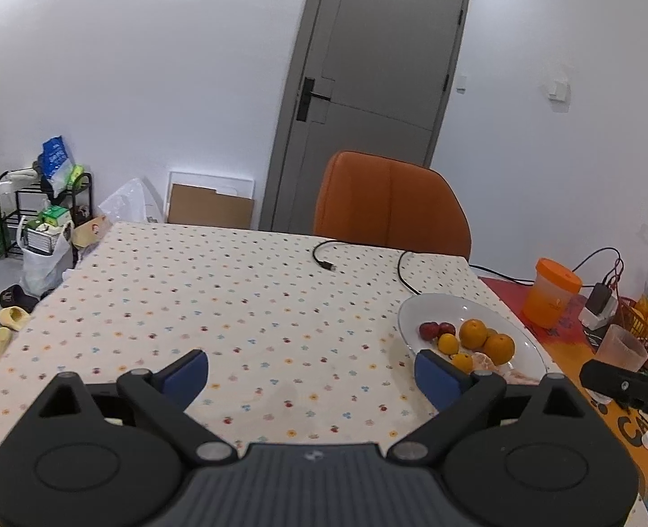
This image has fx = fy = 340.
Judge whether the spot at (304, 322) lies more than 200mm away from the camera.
Yes.
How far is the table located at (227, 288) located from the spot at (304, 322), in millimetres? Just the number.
110
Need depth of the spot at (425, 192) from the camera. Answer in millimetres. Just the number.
854
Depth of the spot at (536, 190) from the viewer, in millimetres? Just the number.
1065
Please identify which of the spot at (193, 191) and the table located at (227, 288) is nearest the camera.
table located at (227, 288)
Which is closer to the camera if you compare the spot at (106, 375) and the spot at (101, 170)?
spot at (106, 375)
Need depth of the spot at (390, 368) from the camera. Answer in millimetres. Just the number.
342
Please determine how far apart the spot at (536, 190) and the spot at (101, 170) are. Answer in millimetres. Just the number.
2101
